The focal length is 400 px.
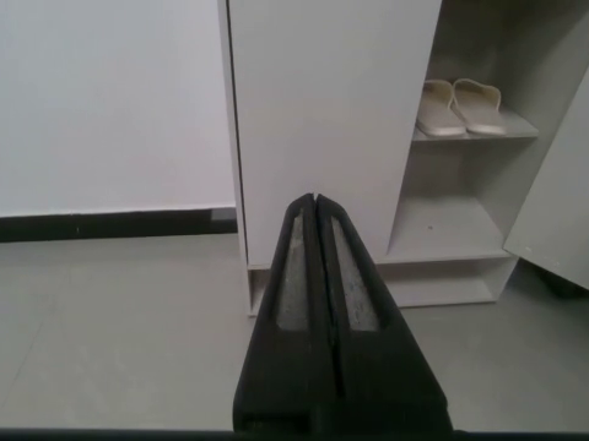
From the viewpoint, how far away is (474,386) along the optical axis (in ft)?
2.196

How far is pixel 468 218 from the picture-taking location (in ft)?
2.546

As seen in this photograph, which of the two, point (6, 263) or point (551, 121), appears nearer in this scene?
point (551, 121)

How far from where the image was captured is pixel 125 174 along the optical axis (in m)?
0.813

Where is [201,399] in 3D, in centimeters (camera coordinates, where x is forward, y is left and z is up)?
(63.5, 14.9, -28.7)

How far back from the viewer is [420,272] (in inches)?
31.88

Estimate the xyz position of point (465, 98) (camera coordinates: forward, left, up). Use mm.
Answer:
(673, -279, 200)

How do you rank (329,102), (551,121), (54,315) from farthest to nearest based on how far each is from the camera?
(54,315) > (551,121) > (329,102)

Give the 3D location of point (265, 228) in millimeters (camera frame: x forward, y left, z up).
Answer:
(603, 44, -12)

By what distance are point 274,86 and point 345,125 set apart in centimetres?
10.5

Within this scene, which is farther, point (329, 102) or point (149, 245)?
point (149, 245)

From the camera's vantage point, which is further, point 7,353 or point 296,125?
point 7,353

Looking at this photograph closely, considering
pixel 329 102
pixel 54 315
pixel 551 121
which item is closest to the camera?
pixel 329 102

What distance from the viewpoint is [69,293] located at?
2.574 feet

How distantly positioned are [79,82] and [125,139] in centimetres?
12.3

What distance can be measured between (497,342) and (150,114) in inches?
29.94

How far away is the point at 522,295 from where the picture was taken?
0.821 metres

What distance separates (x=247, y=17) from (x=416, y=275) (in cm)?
57.7

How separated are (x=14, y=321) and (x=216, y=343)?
1.281 ft

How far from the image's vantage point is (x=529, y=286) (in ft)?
2.746

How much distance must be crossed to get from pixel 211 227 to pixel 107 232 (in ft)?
0.752

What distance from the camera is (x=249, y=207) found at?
57.4cm

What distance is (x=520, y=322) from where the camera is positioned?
0.770 meters
